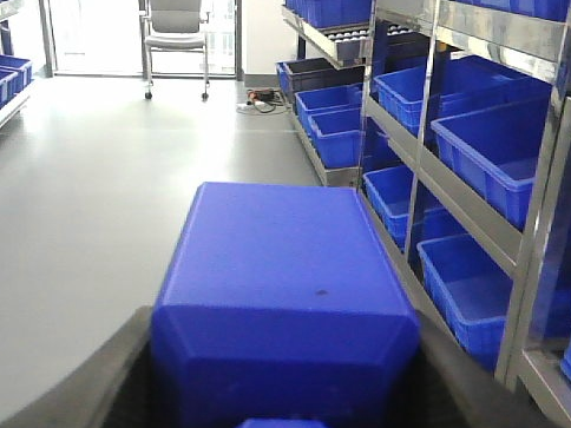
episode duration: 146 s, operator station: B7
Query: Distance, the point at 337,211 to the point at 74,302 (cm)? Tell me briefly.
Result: Around 197 cm.
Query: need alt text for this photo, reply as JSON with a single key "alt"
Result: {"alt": "A blue object held close to the camera in a room with shelves of blue bins and a chair at the back"}
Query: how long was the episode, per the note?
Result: 146 s
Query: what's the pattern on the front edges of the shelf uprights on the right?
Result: a row of small holes or slots
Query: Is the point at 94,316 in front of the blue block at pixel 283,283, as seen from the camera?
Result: no
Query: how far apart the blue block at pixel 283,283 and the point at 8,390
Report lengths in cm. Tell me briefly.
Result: Straight line: 170 cm.
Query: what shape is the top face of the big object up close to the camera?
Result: It's a four-sided face that looks like a trapezoid, narrower at the far end.
